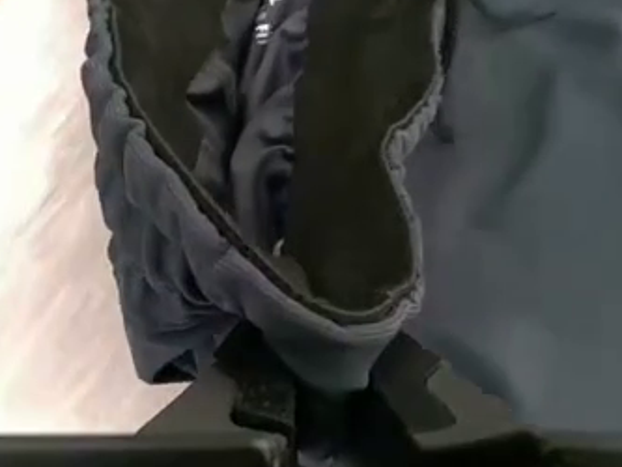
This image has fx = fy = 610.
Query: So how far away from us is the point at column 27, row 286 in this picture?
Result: Approximately 0.189 m.
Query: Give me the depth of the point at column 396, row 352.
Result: Approximately 0.081 m.
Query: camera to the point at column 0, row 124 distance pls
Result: Approximately 0.198 m.
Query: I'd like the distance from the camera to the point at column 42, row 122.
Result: Approximately 0.205 m.
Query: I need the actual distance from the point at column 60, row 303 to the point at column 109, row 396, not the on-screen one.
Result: Approximately 0.034 m.
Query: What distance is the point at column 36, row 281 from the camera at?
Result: Approximately 0.191 m.
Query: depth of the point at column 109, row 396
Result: Approximately 0.193 m.
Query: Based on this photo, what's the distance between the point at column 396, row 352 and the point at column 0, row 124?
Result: Approximately 0.175 m.
